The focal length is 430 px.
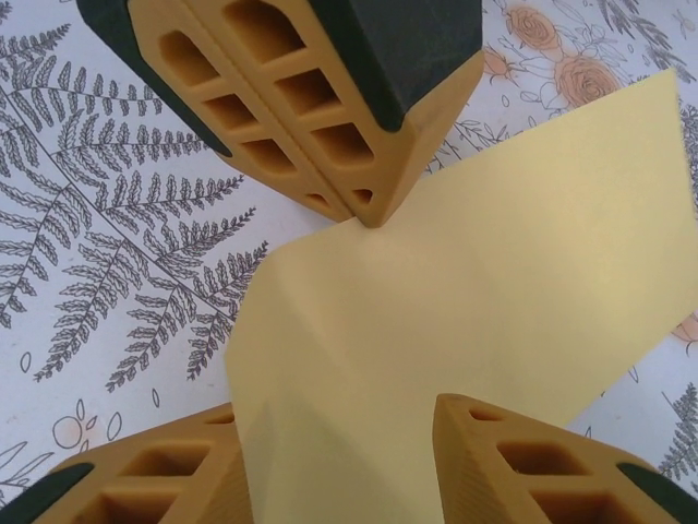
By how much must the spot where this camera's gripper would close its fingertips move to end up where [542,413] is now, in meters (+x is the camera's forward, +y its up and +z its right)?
(0.051, -0.017, 0.065)

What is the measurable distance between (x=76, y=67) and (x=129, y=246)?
6.8 cm

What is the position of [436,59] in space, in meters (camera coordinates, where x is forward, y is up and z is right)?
(0.070, 0.033, 0.014)

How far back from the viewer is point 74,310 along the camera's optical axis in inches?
4.80

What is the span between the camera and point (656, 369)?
0.547 feet

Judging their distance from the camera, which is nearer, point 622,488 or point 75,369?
point 622,488

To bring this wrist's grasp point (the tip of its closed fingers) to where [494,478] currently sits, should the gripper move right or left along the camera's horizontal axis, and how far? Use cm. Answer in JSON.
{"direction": "right", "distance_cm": 2.0}

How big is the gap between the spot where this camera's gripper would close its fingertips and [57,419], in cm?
8.1

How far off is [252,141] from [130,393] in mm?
81

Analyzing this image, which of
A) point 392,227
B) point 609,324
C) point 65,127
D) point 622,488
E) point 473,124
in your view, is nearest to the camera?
point 622,488

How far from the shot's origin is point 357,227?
103 mm

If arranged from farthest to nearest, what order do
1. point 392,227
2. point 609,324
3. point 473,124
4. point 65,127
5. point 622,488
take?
1. point 473,124
2. point 609,324
3. point 65,127
4. point 392,227
5. point 622,488

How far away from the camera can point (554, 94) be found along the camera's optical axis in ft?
0.663

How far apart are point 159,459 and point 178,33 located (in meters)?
0.071

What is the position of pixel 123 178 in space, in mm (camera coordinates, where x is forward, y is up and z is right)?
(138, 27, -73)

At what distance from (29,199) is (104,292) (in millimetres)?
37

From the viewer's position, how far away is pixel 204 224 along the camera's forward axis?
0.458 feet

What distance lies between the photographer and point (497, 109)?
18.9 centimetres

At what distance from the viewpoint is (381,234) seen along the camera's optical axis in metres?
0.108

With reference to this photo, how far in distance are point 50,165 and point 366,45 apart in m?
0.122

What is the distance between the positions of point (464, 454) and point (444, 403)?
1.5cm

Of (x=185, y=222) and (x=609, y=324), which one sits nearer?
(x=185, y=222)

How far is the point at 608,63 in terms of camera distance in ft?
0.720

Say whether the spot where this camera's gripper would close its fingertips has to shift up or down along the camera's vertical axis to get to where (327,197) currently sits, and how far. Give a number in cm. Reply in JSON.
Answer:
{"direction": "up", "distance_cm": 4.8}

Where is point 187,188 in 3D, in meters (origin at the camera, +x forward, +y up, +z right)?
(0.142, 0.024, -0.054)

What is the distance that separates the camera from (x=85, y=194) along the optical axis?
0.436ft

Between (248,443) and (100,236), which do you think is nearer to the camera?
(248,443)
